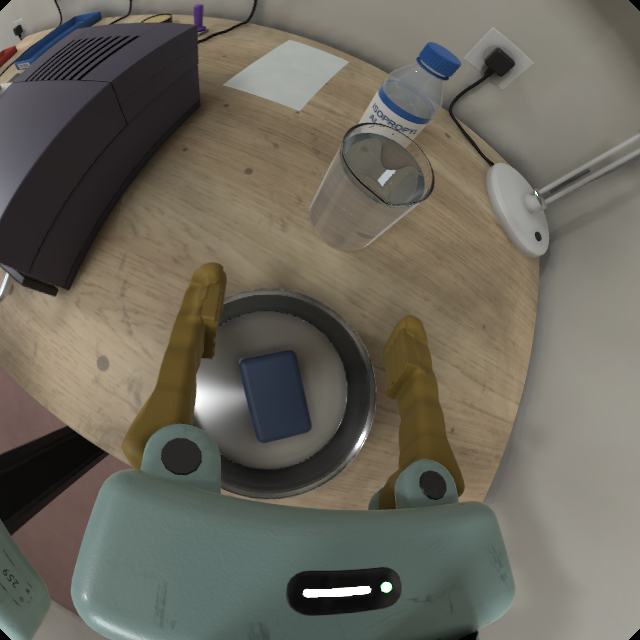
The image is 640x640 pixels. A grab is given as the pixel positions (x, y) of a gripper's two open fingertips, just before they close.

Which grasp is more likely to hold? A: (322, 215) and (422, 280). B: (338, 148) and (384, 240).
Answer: B

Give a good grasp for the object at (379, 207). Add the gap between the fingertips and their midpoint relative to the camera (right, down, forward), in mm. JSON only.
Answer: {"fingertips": [[320, 155], [410, 225]], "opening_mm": 90, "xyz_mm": [37, -102, 190]}

